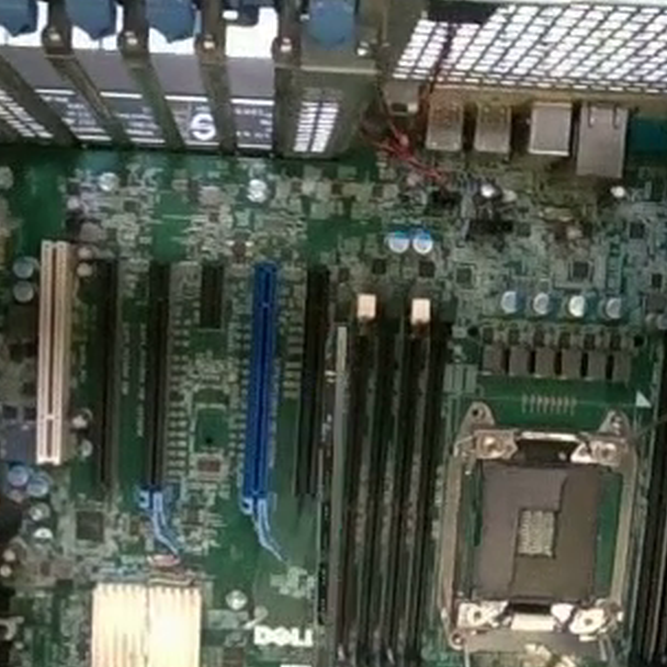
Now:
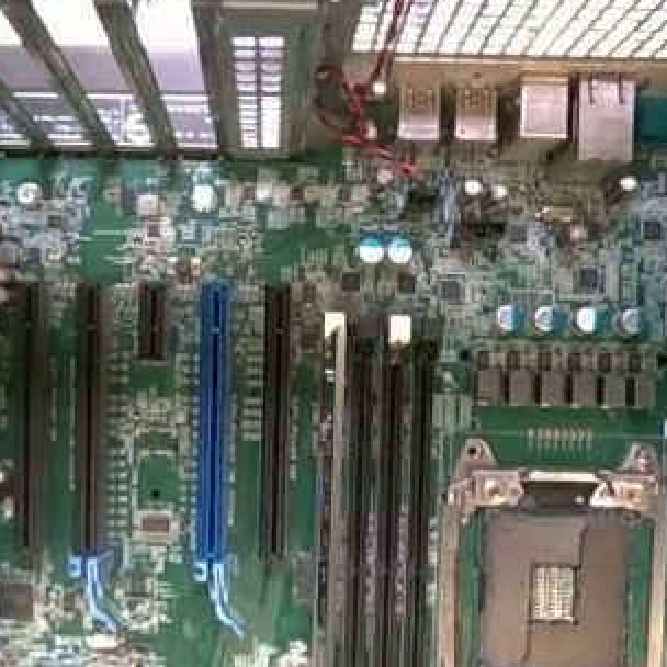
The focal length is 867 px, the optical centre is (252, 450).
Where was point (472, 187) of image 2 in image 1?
[487, 190]
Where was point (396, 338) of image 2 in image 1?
[416, 318]
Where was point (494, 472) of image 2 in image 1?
[493, 431]
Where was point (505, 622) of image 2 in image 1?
[496, 554]
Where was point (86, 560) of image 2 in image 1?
[153, 494]
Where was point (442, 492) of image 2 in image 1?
[448, 446]
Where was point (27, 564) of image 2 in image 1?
[100, 496]
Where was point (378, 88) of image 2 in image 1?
[411, 107]
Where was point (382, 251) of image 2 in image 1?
[408, 241]
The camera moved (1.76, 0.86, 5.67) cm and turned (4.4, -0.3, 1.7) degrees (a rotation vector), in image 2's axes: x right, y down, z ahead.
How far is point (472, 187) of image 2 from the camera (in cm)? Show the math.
In image 1: (487, 190)
Lens distortion: small
Corrected for the turn = (487, 190) rotated by (-4.4, 0.3, -1.7) degrees = (480, 254)
Parallax in y = 254 - 187 = 67 px
Pixels from centre = 254 - 450 = -196 px
Depth = (focal length × move down - pixels from centre × move ahead) / parallax = (867 × 0.86 - (-196) × 5.67) / 67 = (745.62 - (-1111.32)) / 67 = 1856.94 / 67 = 27.7 cm
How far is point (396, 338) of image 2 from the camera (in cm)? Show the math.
In image 1: (416, 318)
Lens distortion: small
Corrected for the turn = (416, 318) rotated by (-4.4, 0.3, -1.7) degrees = (416, 381)
Parallax in y = 381 - 338 = 43 px
Pixels from centre = 381 - 450 = -69 px
Depth = (focal length × move down - pixels from centre × move ahead) / parallax = (867 × 0.86 - (-69) × 5.67) / 43 = (745.62 - (-391.23)) / 43 = 1136.85 / 43 = 26.4 cm
